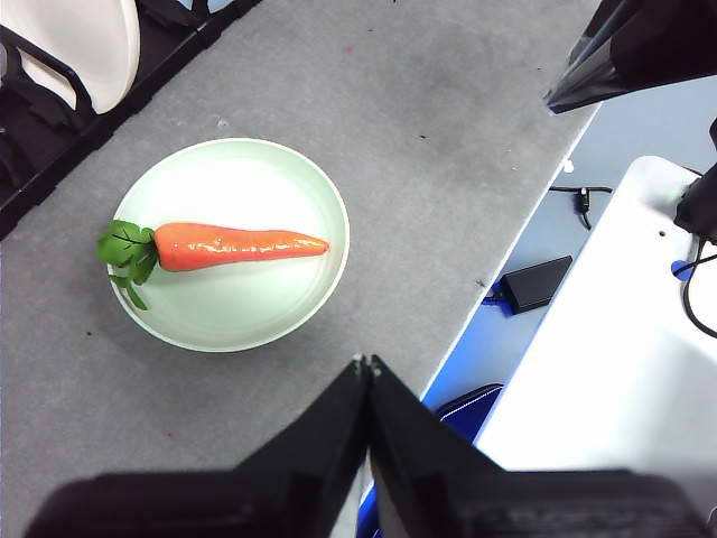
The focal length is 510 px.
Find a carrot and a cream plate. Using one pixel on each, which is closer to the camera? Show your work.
Carrot: pixel (183, 246), depth ≈ 40.4 cm
Cream plate: pixel (248, 184), depth ≈ 46.3 cm
Comparison: 40.4 < 46.3
Closer to the camera: carrot
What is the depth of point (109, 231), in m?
0.40
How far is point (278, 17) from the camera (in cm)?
55.4
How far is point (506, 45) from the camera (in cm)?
54.9
